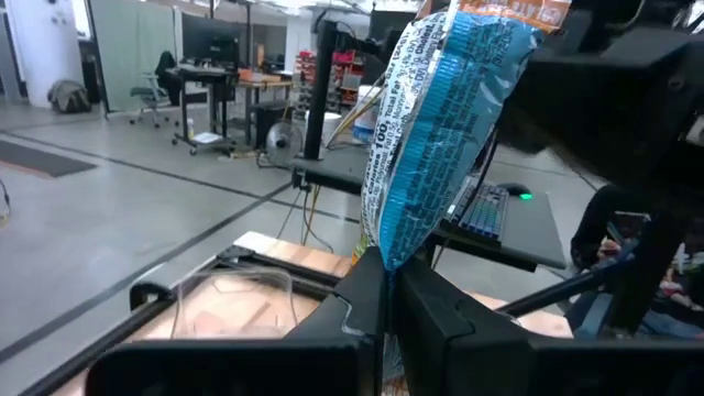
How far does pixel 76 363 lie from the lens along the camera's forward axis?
49.3cm

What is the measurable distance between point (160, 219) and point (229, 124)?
223.0 cm

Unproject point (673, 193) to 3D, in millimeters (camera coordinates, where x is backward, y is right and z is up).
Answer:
(-146, 132, 3)

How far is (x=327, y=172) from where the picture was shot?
97.7 cm

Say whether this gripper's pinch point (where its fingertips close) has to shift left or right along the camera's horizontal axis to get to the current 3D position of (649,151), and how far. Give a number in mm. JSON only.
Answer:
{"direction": "right", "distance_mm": 107}

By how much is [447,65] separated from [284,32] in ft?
16.963

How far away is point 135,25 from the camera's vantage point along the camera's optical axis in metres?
4.504

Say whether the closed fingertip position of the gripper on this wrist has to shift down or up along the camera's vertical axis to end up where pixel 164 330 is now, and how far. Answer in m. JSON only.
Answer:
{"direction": "down", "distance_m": 0.196}

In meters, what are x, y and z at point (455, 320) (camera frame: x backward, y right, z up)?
(-0.063, 0.018, -0.021)

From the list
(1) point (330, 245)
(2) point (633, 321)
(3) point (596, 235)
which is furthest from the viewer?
(1) point (330, 245)

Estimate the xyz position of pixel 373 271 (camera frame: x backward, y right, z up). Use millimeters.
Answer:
(-88, 5, -17)

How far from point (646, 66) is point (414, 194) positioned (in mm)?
112

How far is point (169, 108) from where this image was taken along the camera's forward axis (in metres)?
4.965

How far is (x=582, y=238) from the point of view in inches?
57.08

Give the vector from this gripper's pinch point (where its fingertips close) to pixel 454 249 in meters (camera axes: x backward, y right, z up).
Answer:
(-0.793, 0.243, -0.103)

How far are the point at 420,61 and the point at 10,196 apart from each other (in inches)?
143.87

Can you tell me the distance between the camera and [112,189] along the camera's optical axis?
2.989 metres

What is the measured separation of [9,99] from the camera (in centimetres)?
505.5

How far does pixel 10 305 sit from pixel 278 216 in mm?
1673

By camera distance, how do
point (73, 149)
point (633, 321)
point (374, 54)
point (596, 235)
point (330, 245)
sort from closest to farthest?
point (633, 321) → point (374, 54) → point (596, 235) → point (330, 245) → point (73, 149)

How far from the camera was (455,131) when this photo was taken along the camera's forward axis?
0.088 m

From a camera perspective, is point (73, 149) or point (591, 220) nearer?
point (591, 220)

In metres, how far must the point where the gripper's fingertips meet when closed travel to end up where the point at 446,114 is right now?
0.048

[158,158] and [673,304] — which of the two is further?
[158,158]

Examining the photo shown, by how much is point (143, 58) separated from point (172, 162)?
1.869 metres

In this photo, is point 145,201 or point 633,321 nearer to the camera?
point 633,321

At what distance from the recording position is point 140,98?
15.803 feet
